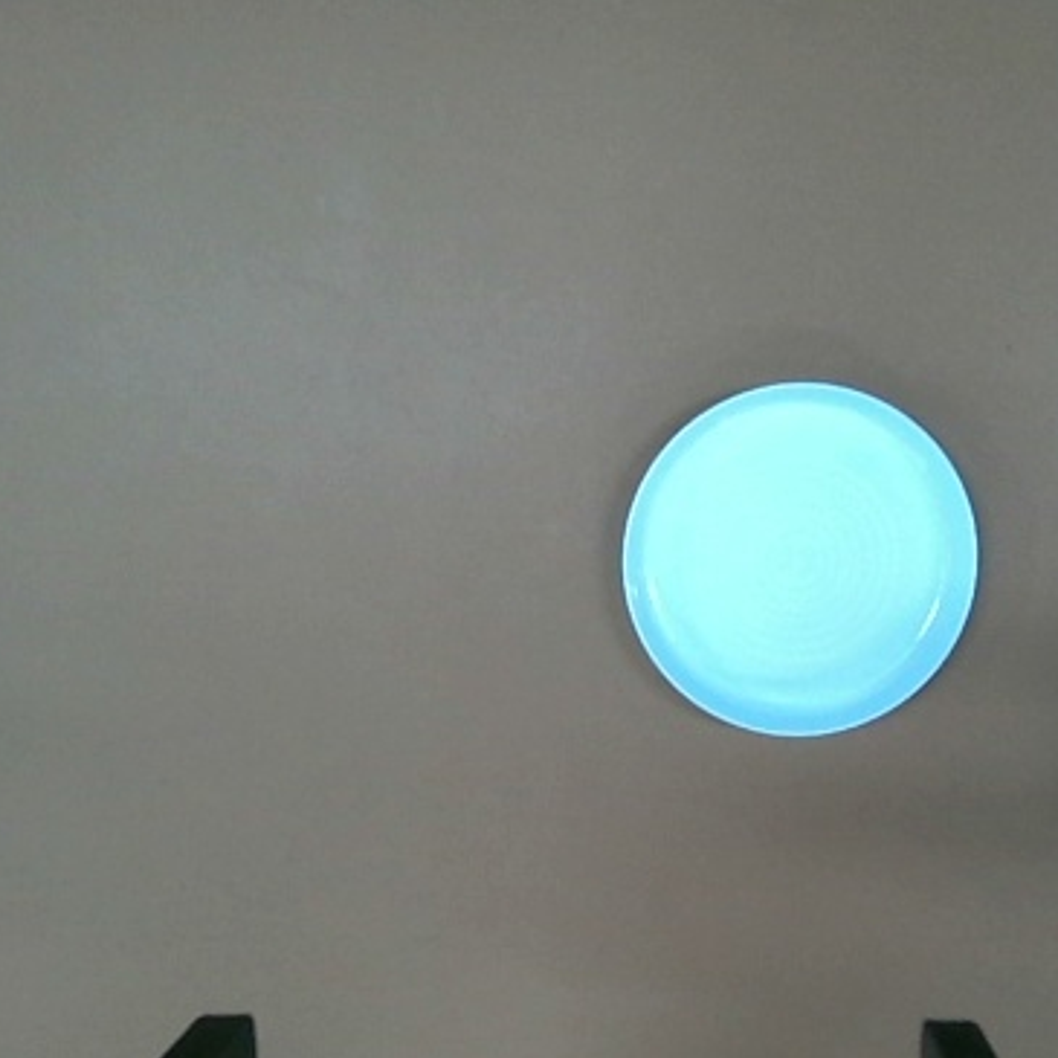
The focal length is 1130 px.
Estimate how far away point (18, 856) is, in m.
0.652
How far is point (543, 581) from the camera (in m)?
0.616
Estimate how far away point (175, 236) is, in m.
0.595
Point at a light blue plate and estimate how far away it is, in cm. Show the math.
Pixel: (801, 537)
Edge pixels: (624, 559), (978, 559)
Span in the image = 978 - 624 = 354 px
Real span ≈ 18.6 cm
Depth = focal length * real span / span in the image = 1130 * 18.6 / 354 = 59.4 cm
